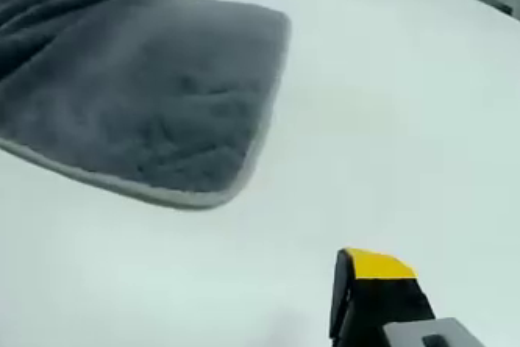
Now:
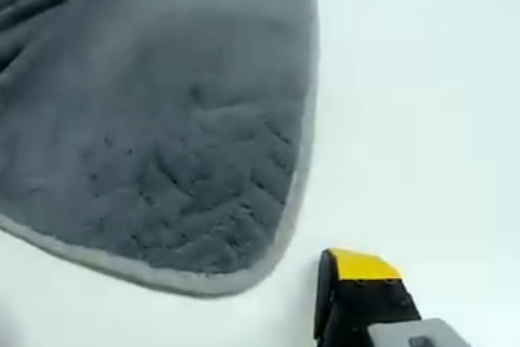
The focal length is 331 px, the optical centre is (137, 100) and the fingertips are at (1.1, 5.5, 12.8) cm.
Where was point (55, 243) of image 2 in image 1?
[80, 171]
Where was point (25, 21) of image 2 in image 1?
[51, 18]
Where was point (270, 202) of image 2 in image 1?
[236, 154]
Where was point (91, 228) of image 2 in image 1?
[108, 163]
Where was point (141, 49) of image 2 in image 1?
[146, 49]
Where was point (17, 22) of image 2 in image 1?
[44, 18]
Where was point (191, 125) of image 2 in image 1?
[181, 103]
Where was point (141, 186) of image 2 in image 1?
[145, 138]
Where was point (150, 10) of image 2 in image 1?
[155, 21]
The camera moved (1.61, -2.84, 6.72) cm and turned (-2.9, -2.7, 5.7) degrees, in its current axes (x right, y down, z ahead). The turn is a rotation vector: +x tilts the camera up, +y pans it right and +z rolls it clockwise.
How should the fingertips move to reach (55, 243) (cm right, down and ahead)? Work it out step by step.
Same point in image 1: (80, 171)
Lens distortion: too large to triangulate
Estimated depth: about 14.0 cm
Right of the camera: about -3.8 cm
Down from the camera: about 6.6 cm
Offset = (right, down, depth) - fingertips = (-3.8, 6.6, 14.0) - (1.1, 5.5, 12.8) = (-4.9, 1.1, 1.2) cm
If I closed now, would that point be between the fingertips? maybe
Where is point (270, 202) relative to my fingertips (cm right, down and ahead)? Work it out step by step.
Same point in image 1: (236, 154)
Lens distortion: too large to triangulate
Estimated depth: about 13.4 cm
Right of the camera: about 5.9 cm
Down from the camera: about 4.5 cm
Offset = (right, down, depth) - fingertips = (5.9, 4.5, 13.4) - (1.1, 5.5, 12.8) = (4.8, -1.0, 0.6) cm
If I closed now, would that point be between the fingertips? maybe
